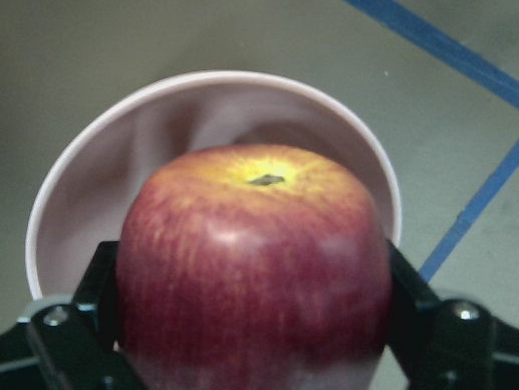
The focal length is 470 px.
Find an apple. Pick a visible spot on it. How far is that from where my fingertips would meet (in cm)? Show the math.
Where the fingertips would meet: at (242, 261), depth: about 15.9 cm
Apple: at (253, 269), depth: about 11.0 cm
Forward = object depth - fingertip depth = 11.0 - 15.9 = -4.9 cm
Right of the fingertips: about -0.1 cm
Down from the fingertips: about -1.0 cm
Total distance = sqrt(forward^2 + right^2 + down^2) = sqrt((-4.9)^2 + (-0.1)^2 + (-1.0)^2) = 5.0 cm
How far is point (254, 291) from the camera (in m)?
0.11
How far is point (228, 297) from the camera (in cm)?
10.9
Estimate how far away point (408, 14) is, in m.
0.19
